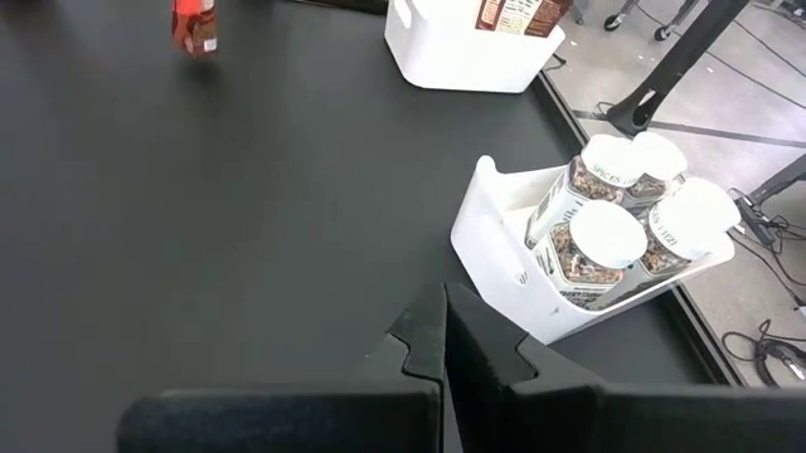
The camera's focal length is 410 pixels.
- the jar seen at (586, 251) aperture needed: 64 mm
